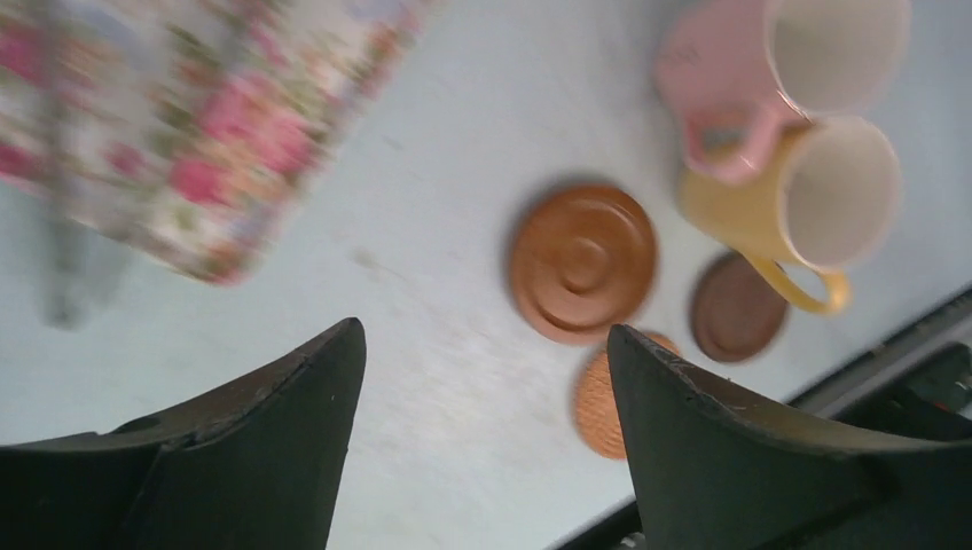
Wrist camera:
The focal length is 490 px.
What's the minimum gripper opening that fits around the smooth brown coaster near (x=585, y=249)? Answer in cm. 10.7 cm.
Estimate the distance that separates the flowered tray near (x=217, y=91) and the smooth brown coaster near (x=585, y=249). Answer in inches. 9.2 in.
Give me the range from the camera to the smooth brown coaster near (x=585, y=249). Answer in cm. 33.1 cm.
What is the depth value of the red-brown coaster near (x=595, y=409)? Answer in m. 0.360 m.
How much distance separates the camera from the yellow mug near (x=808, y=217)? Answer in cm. 29.2 cm.
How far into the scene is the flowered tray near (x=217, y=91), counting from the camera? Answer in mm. 259 mm.
